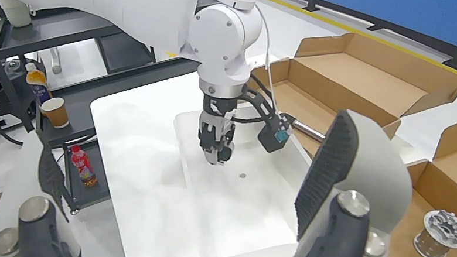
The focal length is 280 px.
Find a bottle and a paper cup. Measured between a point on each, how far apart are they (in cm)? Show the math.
Bottle: at (80, 160), depth ≈ 117.2 cm
Paper cup: at (54, 108), depth ≈ 107.7 cm
Gap in the image plane ≈ 22.6 cm
Depth gap = 117.2 − 107.7 = 9.5 cm
Distance = √(gap in the image plane² + depth gap²) = √(22.6² + 9.5²) = 24.5 cm
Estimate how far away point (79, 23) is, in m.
0.966
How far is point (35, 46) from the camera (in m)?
0.857
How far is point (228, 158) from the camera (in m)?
0.500
